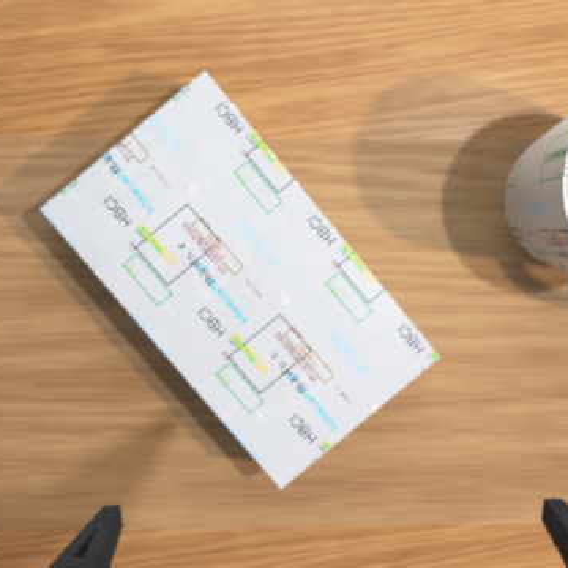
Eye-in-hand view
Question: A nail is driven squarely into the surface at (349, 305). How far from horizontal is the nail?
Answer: 90 degrees

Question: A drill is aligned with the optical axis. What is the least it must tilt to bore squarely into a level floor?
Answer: 4 degrees

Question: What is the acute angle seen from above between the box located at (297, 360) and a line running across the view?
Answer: 50 degrees

